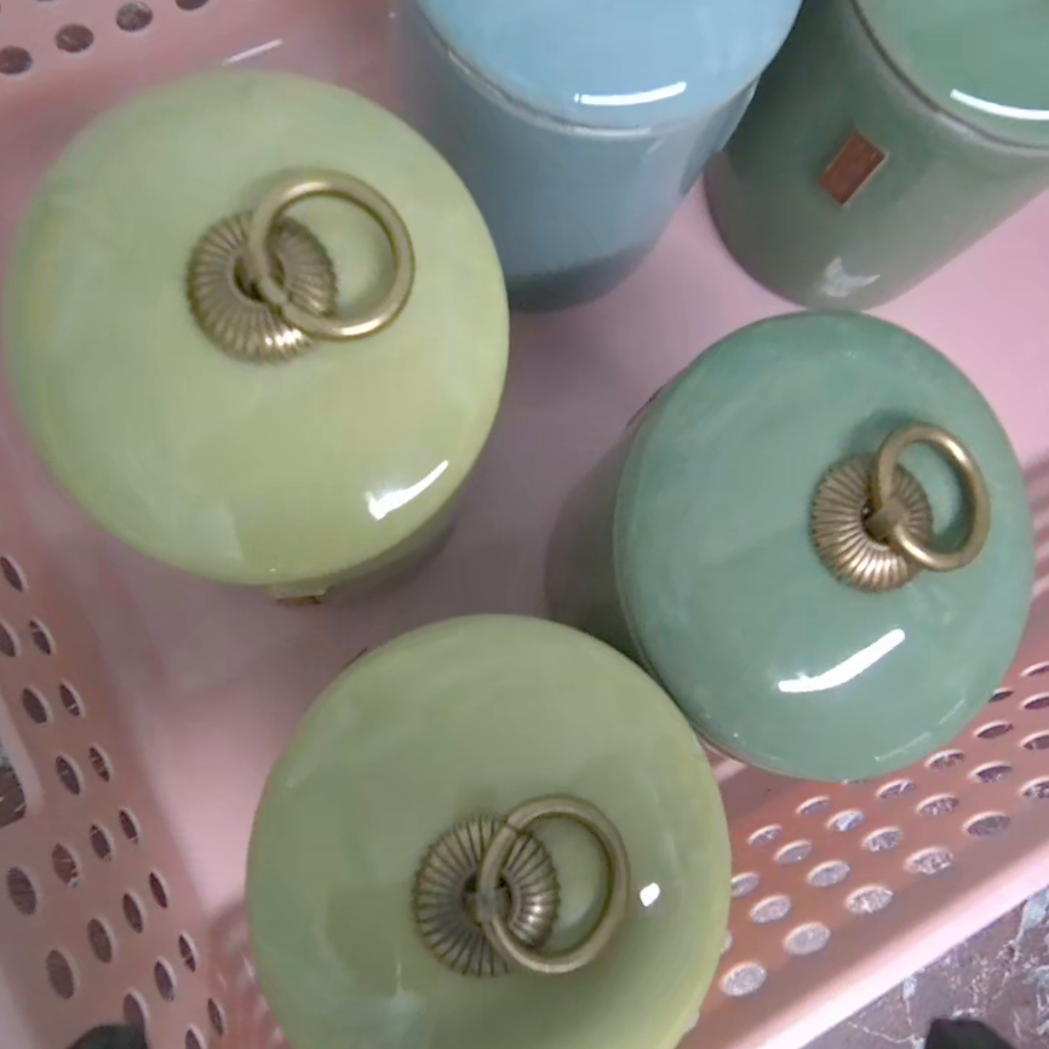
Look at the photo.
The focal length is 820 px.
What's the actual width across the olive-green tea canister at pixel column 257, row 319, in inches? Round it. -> 3 in
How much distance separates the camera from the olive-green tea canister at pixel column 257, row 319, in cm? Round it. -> 12 cm
